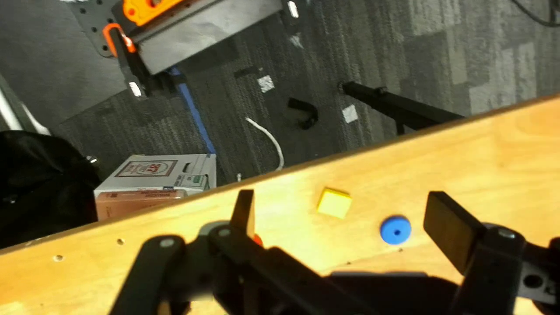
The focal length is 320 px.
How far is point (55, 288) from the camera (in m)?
0.41
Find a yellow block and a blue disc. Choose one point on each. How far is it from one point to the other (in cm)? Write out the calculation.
Yellow block: pixel (334, 203), depth ≈ 36.8 cm
Blue disc: pixel (392, 227), depth ≈ 38.5 cm
Gap across the image ≈ 7.8 cm
Depth gap = 38.5 - 36.8 = 1.7 cm
Total distance = sqrt(gap across the image^2 + depth gap^2) = sqrt(7.8^2 + 1.7^2) = 8.0 cm
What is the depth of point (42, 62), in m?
0.45
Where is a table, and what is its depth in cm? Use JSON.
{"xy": [490, 166], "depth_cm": 37.1}
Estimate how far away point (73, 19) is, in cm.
43.2
